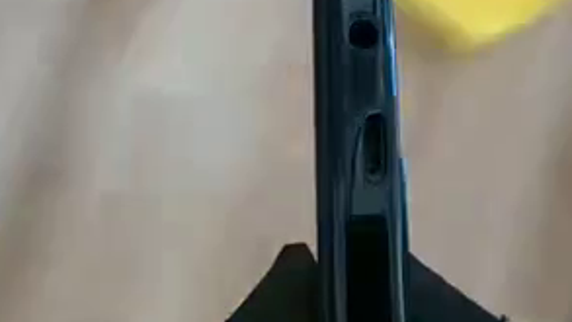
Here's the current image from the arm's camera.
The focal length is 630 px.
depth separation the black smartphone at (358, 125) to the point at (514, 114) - 26 cm
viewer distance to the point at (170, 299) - 31 cm
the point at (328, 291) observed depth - 8 cm
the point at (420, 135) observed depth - 34 cm
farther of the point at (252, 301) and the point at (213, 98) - The point at (213, 98)
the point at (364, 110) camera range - 8 cm
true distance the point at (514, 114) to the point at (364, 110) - 29 cm
